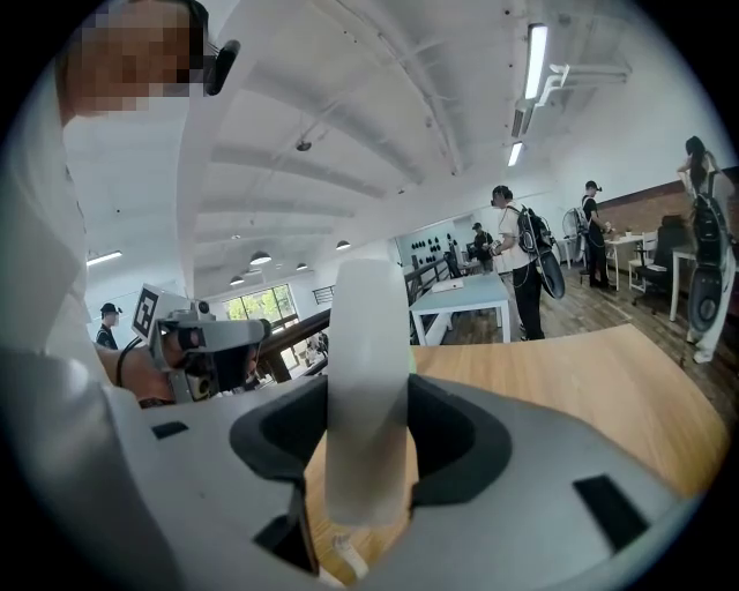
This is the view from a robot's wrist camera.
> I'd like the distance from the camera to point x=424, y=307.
1.464 metres or so.
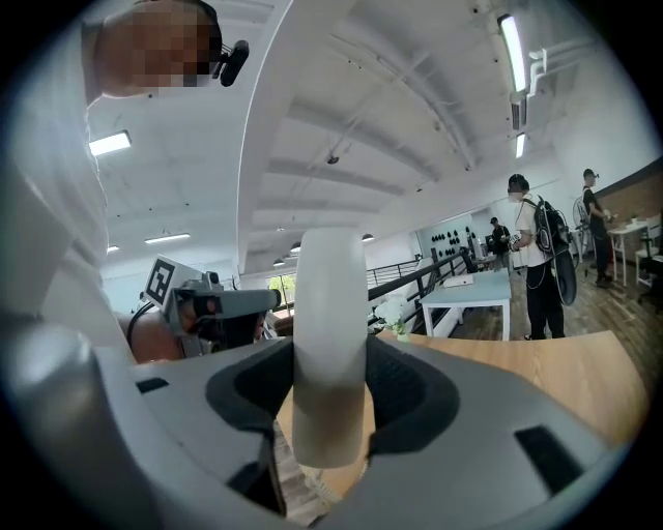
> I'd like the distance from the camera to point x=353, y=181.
4.227 metres or so.
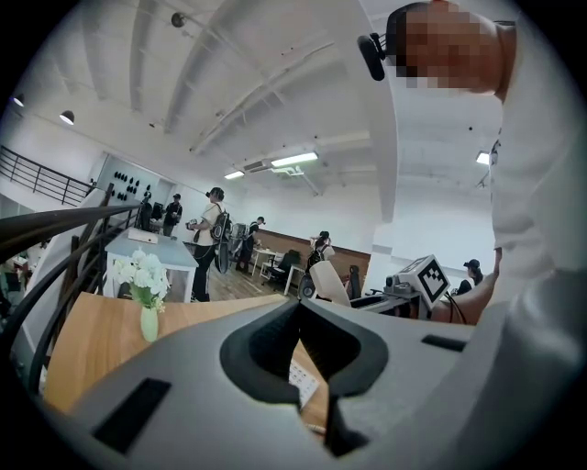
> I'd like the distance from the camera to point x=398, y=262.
2.421 metres or so.
